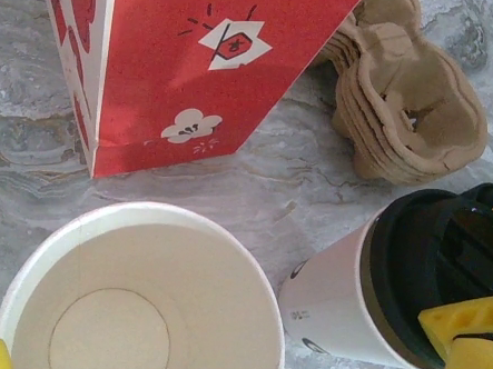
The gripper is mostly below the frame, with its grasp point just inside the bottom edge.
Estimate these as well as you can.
Left or right: which way must the jaws travel to line up with the lidless white cup near <144, 332>?
Left, as far as I can tell.
By how much should the gripper move forward to bring its tips level with the lidless white cup near <144, 332>, in cm?
Something like 10.9 centimeters.
